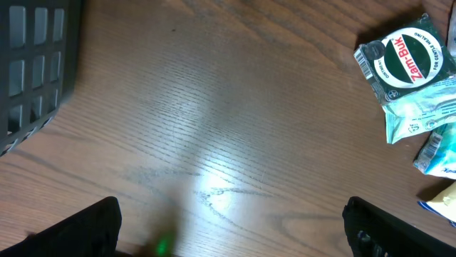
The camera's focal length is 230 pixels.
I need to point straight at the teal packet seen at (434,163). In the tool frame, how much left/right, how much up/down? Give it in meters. 0.238 meters to the right, 0.079 meters down.
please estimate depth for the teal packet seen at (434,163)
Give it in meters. 0.264 meters.
